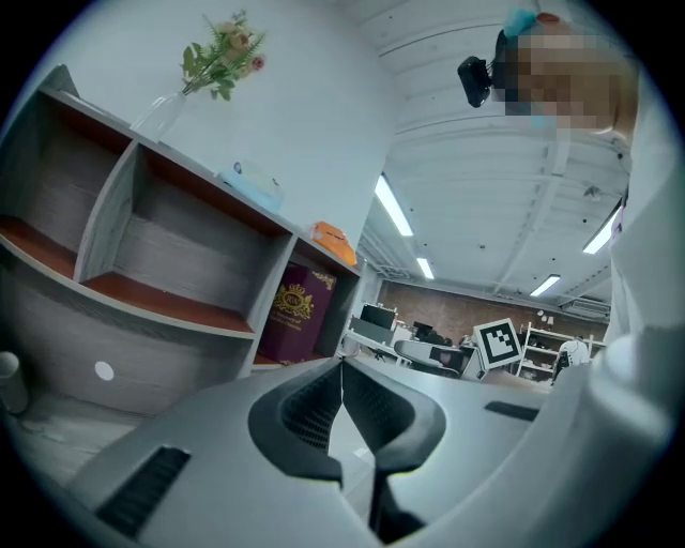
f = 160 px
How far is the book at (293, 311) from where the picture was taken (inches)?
14in
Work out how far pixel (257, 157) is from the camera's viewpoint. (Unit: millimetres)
327mm
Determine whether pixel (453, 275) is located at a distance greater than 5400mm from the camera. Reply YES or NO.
NO
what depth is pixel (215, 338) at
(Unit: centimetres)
31cm
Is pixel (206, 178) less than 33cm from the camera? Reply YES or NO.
YES
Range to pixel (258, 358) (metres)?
0.31m
